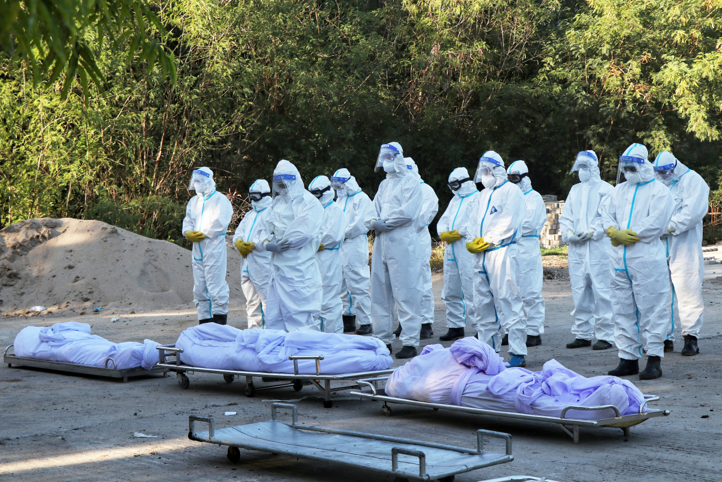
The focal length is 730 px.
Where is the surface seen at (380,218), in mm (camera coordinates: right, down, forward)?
(224, -263, 8359)

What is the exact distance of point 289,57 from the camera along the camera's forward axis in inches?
858

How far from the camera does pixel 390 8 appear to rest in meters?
24.2

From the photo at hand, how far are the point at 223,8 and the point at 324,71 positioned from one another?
4864 millimetres

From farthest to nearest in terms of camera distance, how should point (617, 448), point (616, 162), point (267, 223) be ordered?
point (616, 162)
point (267, 223)
point (617, 448)

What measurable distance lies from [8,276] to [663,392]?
12.4 meters

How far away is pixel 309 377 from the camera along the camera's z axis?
19.3 feet

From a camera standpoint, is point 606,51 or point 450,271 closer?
point 450,271

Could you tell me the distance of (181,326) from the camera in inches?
440

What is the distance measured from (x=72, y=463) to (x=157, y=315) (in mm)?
8451

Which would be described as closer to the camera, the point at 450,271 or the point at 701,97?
the point at 450,271

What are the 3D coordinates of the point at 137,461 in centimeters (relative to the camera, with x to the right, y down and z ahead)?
(-135, 134, 440)

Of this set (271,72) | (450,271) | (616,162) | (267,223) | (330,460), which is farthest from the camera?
(616,162)

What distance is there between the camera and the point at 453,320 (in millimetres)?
9742

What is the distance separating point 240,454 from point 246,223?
19.3 ft

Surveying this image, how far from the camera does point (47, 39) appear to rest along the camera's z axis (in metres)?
2.53

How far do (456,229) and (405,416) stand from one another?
15.4 ft

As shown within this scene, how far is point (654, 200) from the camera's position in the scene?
263 inches

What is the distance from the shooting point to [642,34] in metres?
24.0

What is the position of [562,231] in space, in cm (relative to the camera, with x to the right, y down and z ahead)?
(260, -13, 935)

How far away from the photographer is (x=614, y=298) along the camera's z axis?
6.78m

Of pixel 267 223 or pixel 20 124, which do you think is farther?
pixel 20 124

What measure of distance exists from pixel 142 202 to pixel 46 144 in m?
2.66
